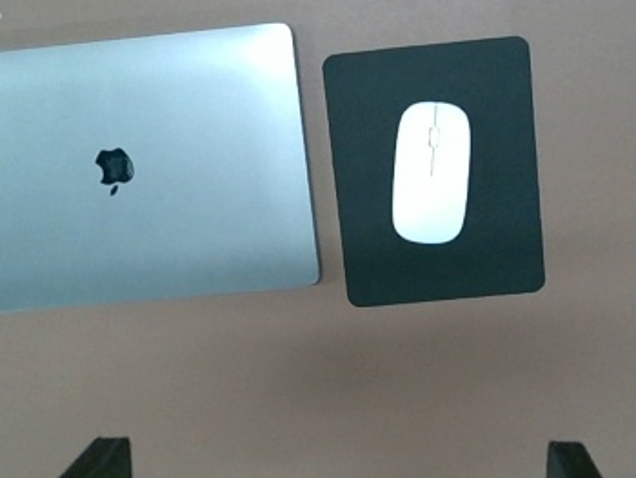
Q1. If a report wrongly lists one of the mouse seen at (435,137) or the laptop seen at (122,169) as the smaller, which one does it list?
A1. the laptop

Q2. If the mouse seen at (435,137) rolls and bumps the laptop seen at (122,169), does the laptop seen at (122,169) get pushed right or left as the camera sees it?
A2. left

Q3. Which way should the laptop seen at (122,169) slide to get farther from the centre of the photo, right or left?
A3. left

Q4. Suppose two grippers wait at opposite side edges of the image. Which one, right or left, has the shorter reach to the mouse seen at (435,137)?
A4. right

